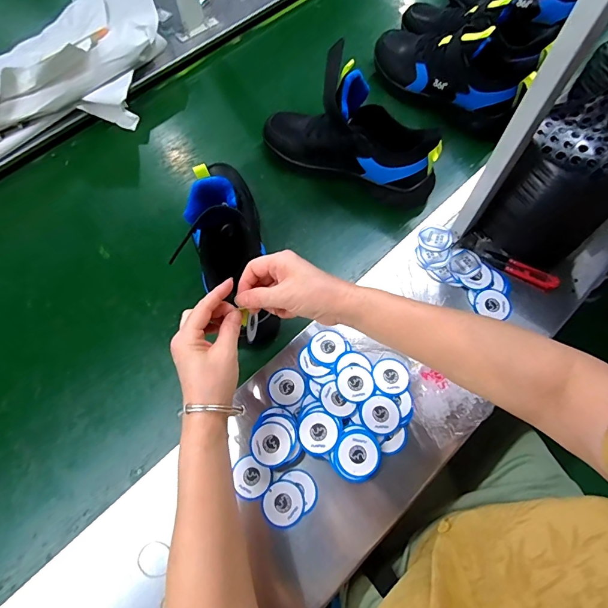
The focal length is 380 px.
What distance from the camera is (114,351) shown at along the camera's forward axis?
541 millimetres

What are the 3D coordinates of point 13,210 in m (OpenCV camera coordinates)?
(-0.482, -0.155, 0.636)

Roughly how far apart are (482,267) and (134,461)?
529 mm

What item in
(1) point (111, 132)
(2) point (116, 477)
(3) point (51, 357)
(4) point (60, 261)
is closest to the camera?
(2) point (116, 477)

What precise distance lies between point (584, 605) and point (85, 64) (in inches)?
33.50

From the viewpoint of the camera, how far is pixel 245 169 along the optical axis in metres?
0.662

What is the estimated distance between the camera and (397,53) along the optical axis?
677mm

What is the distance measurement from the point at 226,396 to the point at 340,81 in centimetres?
42.7

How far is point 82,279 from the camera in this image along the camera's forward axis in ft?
1.916

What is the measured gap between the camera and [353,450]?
437mm

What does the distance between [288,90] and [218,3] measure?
258 mm

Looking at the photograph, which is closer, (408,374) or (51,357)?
(408,374)

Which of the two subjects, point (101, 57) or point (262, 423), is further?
point (101, 57)

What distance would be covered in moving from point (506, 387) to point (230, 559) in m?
0.281

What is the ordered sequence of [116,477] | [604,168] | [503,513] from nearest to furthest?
[503,513]
[604,168]
[116,477]

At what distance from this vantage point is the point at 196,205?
465mm

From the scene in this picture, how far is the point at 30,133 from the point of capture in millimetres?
632

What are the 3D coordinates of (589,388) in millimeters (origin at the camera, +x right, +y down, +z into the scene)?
(219, 65, 294)

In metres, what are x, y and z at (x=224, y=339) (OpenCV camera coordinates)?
(-0.077, 0.035, 0.371)

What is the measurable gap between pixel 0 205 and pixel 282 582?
28.45 inches

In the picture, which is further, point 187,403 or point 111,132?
point 111,132

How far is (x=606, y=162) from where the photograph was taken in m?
0.420

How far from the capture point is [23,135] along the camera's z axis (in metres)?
0.626
